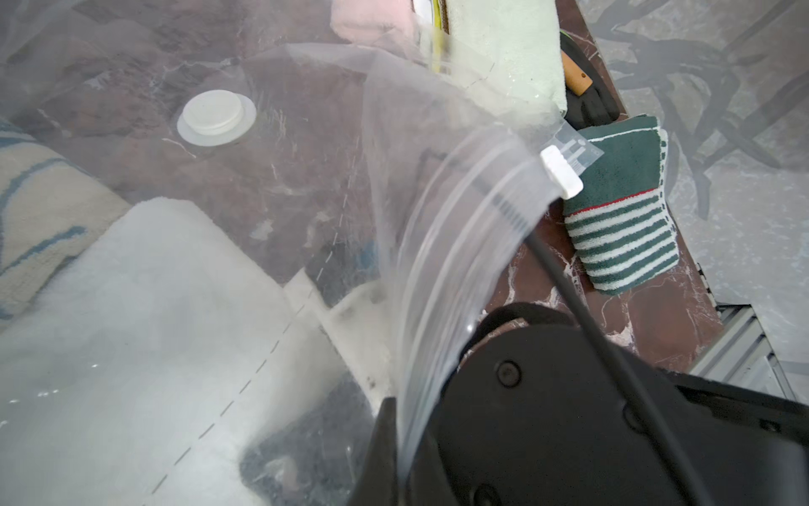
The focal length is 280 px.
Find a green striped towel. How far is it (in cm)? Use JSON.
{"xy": [619, 224], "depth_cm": 33.6}
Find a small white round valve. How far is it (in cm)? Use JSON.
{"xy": [217, 118], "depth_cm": 24.3}
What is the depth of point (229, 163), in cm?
24.3
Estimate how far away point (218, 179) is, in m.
0.237
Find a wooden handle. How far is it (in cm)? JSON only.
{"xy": [577, 79], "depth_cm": 37.8}
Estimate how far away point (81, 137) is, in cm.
21.1
